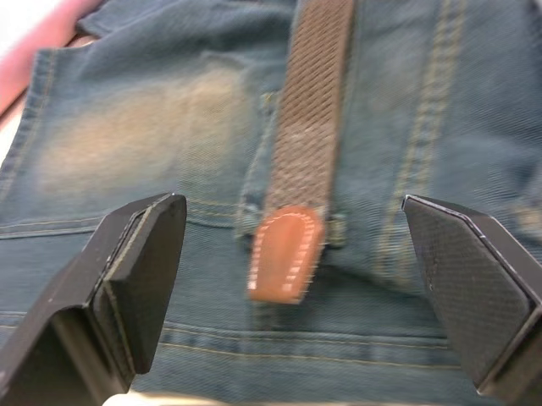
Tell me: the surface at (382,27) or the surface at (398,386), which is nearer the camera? the surface at (398,386)
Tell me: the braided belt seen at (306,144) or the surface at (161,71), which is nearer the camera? the braided belt seen at (306,144)
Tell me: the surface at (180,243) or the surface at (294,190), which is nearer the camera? the surface at (180,243)
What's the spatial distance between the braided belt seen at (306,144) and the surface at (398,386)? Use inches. 3.8 inches
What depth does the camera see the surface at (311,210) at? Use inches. 4.9 inches
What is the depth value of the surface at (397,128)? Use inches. 5.7 inches
